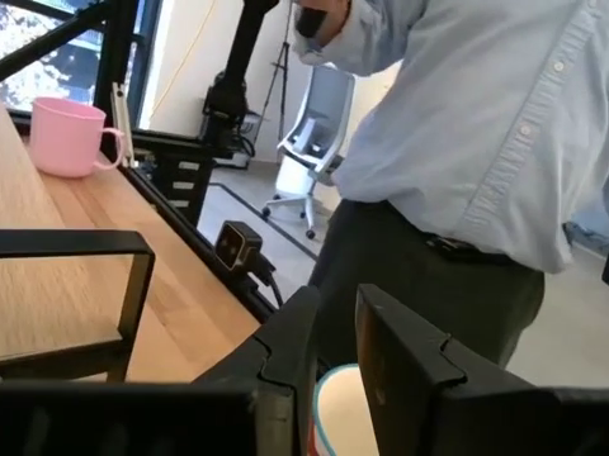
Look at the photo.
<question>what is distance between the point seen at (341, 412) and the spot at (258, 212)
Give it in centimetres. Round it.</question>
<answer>310</answer>
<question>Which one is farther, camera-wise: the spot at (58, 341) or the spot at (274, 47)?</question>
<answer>spot at (274, 47)</answer>
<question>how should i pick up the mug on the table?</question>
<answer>grab it gently by the handle and keep it upright in case there's something in it.</answer>
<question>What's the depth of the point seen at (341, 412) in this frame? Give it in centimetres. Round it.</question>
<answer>20</answer>
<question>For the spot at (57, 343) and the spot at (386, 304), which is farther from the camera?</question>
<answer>spot at (57, 343)</answer>
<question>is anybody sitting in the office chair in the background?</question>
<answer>no, the chair is empty.</answer>
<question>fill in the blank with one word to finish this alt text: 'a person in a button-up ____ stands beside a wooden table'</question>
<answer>shirt</answer>
